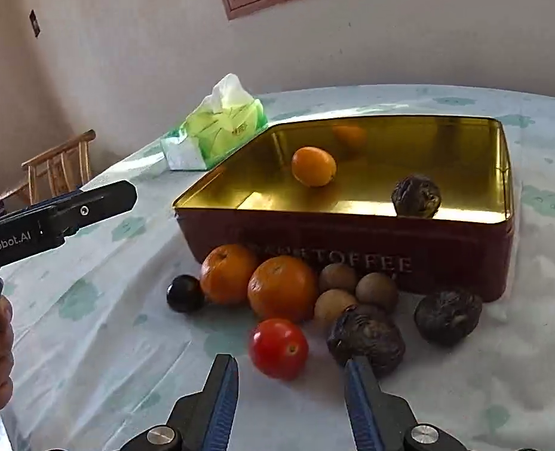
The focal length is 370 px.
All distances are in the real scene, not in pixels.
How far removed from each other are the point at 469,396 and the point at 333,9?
83.1cm

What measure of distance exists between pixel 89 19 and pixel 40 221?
179.0 centimetres

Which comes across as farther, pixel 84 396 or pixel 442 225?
pixel 84 396

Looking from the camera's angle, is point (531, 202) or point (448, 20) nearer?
point (531, 202)

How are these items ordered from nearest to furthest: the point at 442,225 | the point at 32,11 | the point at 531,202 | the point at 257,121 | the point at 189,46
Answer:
the point at 442,225, the point at 531,202, the point at 257,121, the point at 189,46, the point at 32,11

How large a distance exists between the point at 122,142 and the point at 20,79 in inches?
53.23

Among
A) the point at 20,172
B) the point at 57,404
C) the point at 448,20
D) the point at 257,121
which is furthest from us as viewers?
the point at 20,172

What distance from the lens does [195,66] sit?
1.141 m

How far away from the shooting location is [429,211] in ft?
0.780

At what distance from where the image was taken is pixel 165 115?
1.414m

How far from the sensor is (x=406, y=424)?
2.89 inches

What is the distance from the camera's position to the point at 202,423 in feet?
0.243

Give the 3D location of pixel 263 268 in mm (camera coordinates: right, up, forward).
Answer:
(-8, -25, 211)

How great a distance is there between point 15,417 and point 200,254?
0.198 m

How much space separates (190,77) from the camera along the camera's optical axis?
1191 millimetres

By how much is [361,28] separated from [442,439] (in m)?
0.830

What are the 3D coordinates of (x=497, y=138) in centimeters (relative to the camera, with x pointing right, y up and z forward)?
(19.0, 8.2, 27.6)

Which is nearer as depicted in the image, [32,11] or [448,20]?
[448,20]

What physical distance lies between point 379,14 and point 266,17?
31.9 centimetres

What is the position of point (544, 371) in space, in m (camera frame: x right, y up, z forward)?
(0.127, -0.065, 0.130)

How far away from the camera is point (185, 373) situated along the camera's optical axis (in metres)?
0.197

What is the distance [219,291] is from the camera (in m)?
0.224

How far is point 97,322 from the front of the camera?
0.260 metres
